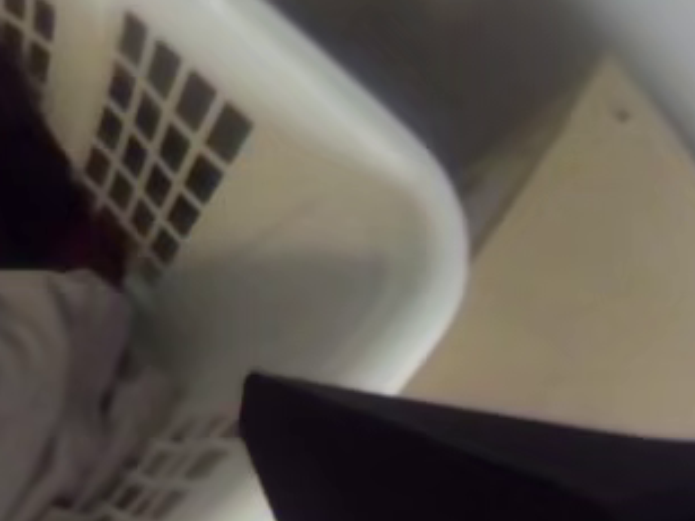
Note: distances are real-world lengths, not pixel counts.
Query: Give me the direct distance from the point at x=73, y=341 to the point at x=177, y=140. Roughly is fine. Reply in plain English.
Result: The Euclidean distance from the point at x=73, y=341 to the point at x=177, y=140 measures 5 inches.
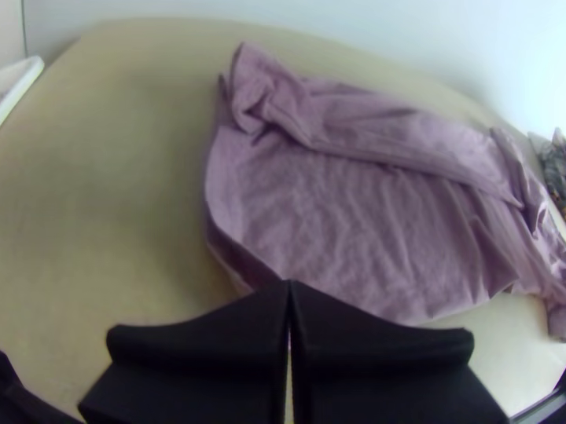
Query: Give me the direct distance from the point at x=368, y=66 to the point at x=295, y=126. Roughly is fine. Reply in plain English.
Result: The Euclidean distance from the point at x=368, y=66 to the point at x=295, y=126 measures 10 inches.
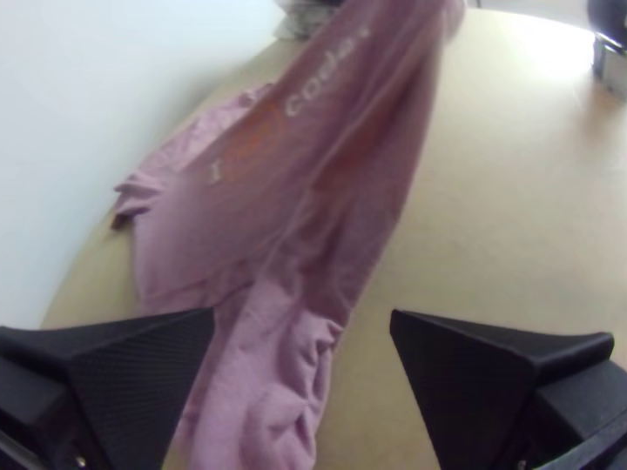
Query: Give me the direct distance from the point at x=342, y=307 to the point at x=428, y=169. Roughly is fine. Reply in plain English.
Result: The Euclidean distance from the point at x=342, y=307 to the point at x=428, y=169 measures 5 inches.
